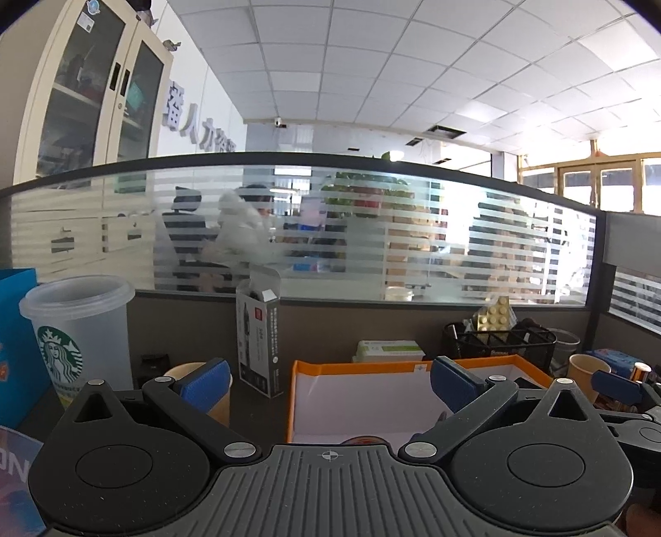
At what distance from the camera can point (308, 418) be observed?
0.331m

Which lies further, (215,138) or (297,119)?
(297,119)

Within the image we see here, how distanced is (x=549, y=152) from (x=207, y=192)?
5.416 meters

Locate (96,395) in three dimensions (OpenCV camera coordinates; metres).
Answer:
(-0.074, 0.035, 0.071)

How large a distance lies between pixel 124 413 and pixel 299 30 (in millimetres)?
2818

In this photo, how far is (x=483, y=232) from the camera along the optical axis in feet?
1.501

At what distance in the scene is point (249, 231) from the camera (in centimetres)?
43.5

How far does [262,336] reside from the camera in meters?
0.395

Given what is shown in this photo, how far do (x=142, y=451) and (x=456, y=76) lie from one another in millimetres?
3478

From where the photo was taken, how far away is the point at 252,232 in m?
0.436

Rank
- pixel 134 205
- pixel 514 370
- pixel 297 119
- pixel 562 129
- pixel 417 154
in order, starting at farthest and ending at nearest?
pixel 417 154, pixel 297 119, pixel 562 129, pixel 134 205, pixel 514 370

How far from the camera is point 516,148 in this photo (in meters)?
4.234

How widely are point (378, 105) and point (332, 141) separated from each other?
50.33 inches

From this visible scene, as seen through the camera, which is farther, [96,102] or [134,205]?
[96,102]

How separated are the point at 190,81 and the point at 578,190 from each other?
16.393ft

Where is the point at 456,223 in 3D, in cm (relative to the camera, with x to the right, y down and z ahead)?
(19.6, -9.7, 45.2)

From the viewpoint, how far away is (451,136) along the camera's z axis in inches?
173.61

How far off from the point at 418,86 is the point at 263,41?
175.6 centimetres

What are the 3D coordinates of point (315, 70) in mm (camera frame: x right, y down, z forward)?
(-167, -2253, 2660)

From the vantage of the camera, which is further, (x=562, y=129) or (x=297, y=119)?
(x=297, y=119)

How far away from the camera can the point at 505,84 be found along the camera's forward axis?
2304 mm

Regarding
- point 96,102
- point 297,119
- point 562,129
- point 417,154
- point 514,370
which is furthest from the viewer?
point 417,154

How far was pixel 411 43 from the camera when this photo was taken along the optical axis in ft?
6.499
